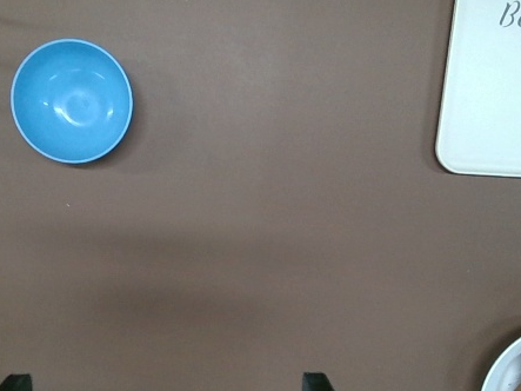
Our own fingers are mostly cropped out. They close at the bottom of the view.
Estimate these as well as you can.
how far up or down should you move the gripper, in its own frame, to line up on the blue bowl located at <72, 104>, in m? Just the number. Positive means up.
0.154
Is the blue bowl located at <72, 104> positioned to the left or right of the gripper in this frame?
left
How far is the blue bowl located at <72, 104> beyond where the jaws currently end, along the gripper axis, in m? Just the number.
0.390
